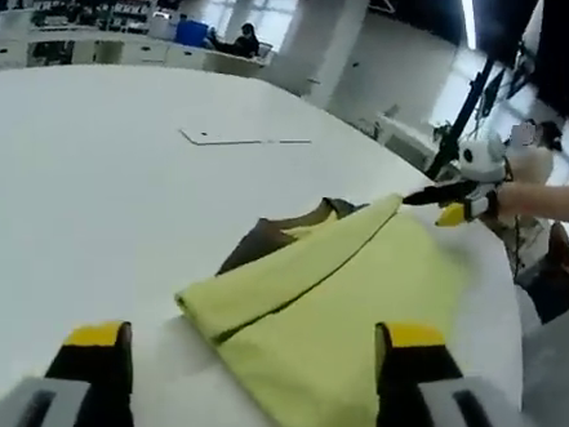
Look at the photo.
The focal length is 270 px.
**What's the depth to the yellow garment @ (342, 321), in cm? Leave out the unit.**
19.6

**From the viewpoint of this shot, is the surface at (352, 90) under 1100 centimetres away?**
Yes.

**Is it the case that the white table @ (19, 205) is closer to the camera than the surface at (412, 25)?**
Yes.

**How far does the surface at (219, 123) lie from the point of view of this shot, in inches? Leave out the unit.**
18.0

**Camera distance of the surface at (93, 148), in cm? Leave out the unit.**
25.6

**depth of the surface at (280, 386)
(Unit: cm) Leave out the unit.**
13.8

